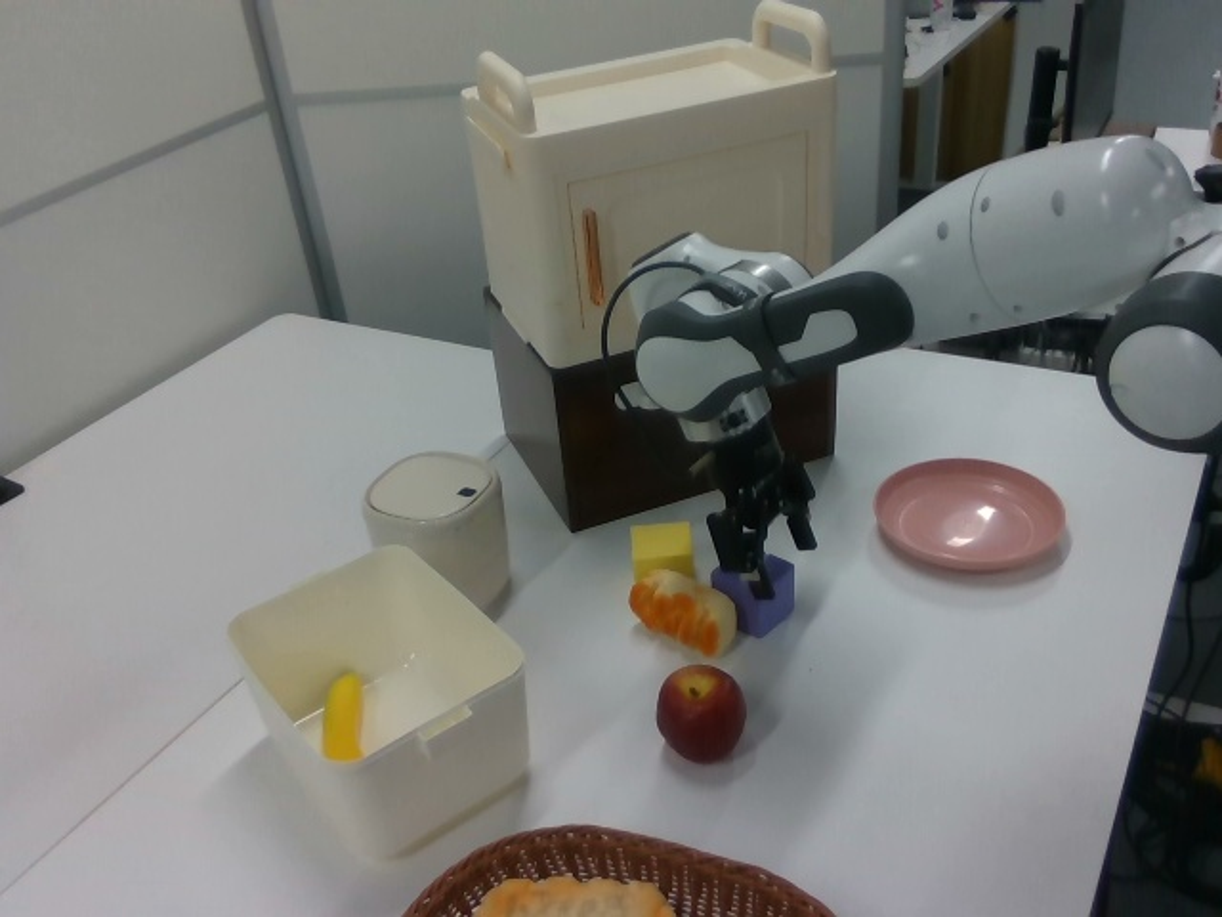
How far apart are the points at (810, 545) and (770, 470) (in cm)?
13.0
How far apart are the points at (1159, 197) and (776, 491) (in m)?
0.493
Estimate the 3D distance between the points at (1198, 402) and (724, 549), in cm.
50.9
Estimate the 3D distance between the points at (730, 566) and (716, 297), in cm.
27.8
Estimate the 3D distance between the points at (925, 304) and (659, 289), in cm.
29.0
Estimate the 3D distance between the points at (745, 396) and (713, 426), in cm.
4.0
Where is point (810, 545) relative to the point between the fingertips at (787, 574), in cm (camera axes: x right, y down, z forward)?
2.7, -2.6, 2.5
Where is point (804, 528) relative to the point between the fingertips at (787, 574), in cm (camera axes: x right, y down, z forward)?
2.0, -4.4, 1.8
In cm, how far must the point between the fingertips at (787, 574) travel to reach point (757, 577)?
6.2
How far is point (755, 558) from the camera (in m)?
1.088
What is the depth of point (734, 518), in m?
1.067
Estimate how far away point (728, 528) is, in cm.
106.6
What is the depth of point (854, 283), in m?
0.795
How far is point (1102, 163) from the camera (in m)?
0.697
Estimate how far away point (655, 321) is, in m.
0.923
